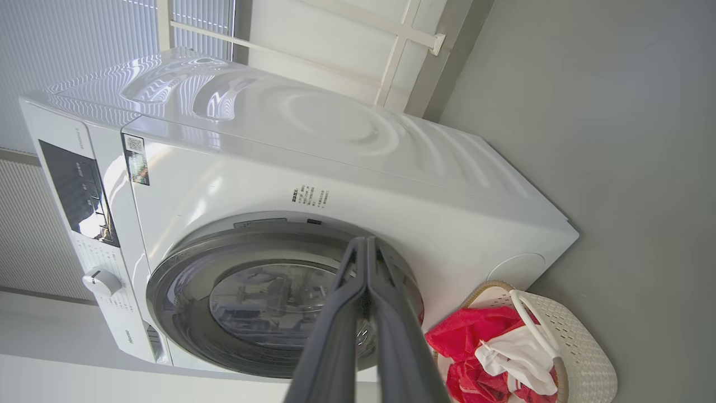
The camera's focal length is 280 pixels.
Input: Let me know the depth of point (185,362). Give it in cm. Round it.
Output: 62 cm
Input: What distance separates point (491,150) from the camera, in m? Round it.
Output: 0.76 m
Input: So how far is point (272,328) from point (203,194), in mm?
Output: 349 mm
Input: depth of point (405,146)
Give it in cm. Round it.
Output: 57 cm
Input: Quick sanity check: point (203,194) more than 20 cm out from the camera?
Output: Yes
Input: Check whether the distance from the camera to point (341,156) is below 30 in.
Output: Yes
